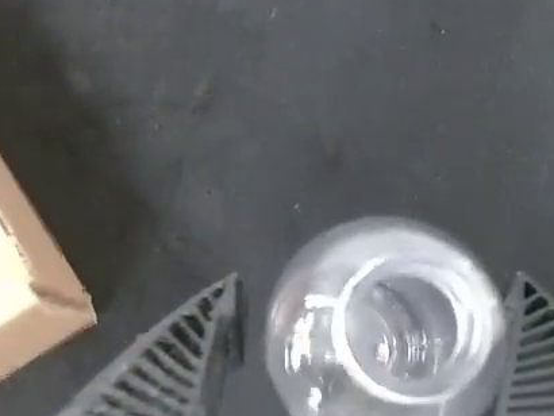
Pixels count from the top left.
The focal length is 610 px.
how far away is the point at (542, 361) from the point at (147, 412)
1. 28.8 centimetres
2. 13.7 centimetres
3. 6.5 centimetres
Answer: 3
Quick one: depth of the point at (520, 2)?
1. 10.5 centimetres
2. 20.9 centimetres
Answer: 2
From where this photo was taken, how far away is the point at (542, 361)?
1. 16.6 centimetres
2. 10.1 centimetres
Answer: 2
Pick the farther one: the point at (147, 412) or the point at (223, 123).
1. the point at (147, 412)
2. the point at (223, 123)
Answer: 2
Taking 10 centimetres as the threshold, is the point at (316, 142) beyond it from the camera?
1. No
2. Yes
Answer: 2
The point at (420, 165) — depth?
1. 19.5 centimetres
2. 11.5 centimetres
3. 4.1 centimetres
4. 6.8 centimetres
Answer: 1
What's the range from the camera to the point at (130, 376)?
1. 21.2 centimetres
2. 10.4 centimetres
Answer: 2
